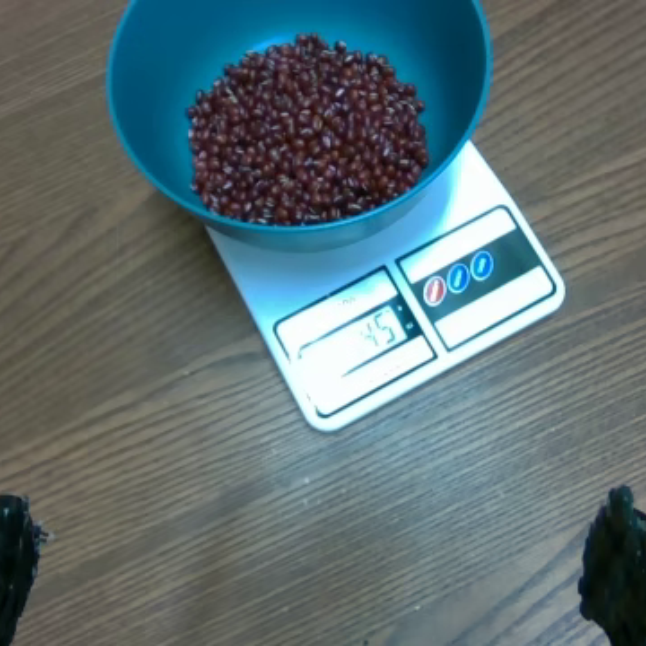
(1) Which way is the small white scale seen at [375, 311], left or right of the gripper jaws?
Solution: right
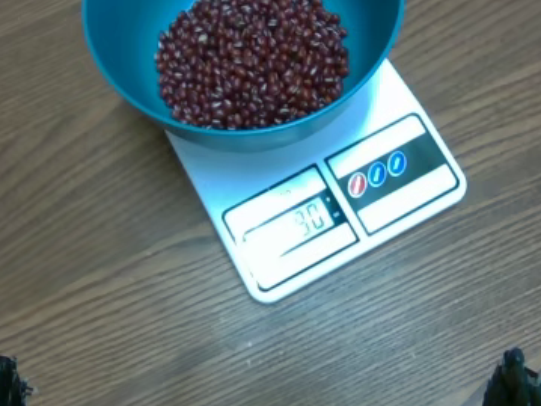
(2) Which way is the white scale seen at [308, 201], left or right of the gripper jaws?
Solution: right
